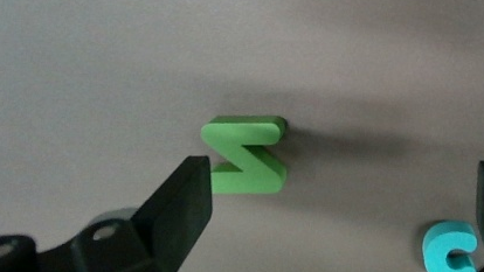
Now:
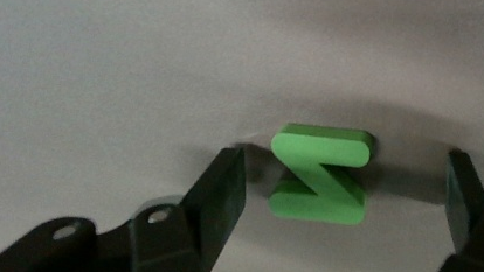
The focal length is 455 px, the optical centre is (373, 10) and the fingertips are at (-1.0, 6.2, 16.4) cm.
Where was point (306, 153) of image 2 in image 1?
[230, 138]
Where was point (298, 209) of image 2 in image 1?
[229, 185]
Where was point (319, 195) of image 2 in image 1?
[244, 171]
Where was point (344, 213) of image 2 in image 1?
[266, 184]
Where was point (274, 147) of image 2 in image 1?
[202, 135]
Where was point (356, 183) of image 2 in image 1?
[274, 158]
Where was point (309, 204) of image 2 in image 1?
[236, 180]
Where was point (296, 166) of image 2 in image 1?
[223, 149]
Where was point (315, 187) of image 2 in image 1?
[240, 165]
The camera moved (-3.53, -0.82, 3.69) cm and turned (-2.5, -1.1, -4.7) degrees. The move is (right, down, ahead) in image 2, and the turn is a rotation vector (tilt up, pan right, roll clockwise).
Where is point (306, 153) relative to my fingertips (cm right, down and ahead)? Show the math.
Match in image 1: (230, 138)
Lens distortion: small
Without the rotation = (230, 138) rotated by (2.5, 1.1, 4.7) degrees = (232, 105)
Parallax in x = 232 - 306 = -74 px
Pixels from centre = 232 - 373 = -141 px
Depth = (focal length * move right - pixels from centre * move ahead) / parallax = (455 * (-3.53) - (-141) * 3.69) / (-74) = (-1606.15 - (-520.29)) / (-74) = -1085.86 / (-74) = 14.7 cm
Right of the camera = (x - centre x) * depth / focal length = (306 - 373) * 14.7 / 455 = -2.2 cm
Down from the camera = (y - centre y) * depth / focal length = (153 - 10) * 14.7 / 455 = 4.6 cm
From the fingertips = (right, down, depth) - fingertips = (-2.2, 4.6, 14.7) - (-1.0, 6.2, 16.4) = (-1.2, -1.6, -1.7) cm
Between the fingers? maybe
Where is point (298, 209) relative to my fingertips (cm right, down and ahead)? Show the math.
Match in image 1: (229, 185)
Lens distortion: small
Without the rotation = (229, 185) rotated by (2.5, 1.1, 4.7) degrees = (228, 150)
Parallax in x = 228 - 298 = -70 px
Pixels from centre = 228 - 373 = -145 px
Depth = (focal length * move right - pixels from centre * move ahead) / parallax = (455 * (-3.53) - (-145) * 3.69) / (-70) = (-1606.15 - (-535.05)) / (-70) = -1071.1 / (-70) = 15.3 cm
Right of the camera = (x - centre x) * depth / focal length = (298 - 373) * 15.3 / 455 = -2.5 cm
Down from the camera = (y - centre y) * depth / focal length = (209 - 10) * 15.3 / 455 = 6.7 cm
From the fingertips = (right, down, depth) - fingertips = (-2.5, 6.7, 15.3) - (-1.0, 6.2, 16.4) = (-1.5, 0.5, -1.1) cm
Between the fingers? yes
